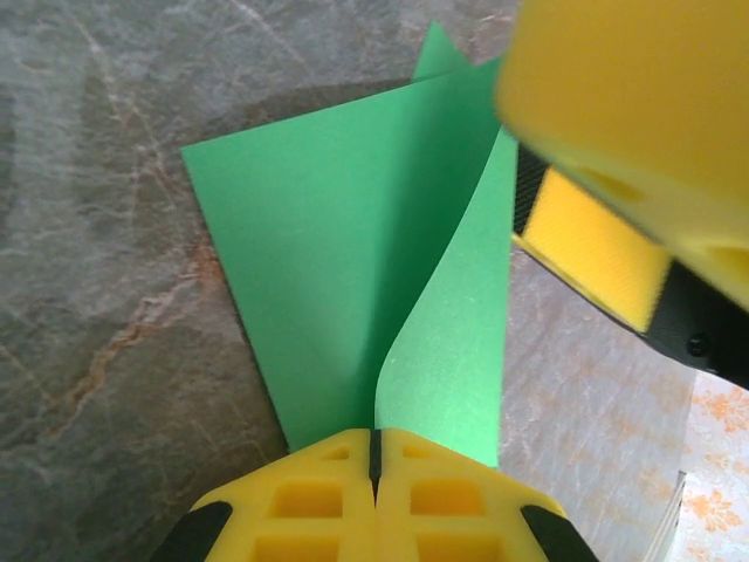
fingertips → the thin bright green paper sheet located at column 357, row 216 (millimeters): 48
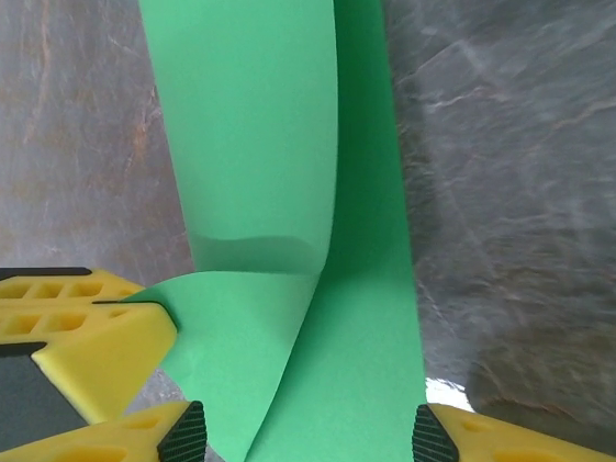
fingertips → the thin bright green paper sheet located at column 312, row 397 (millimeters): 40
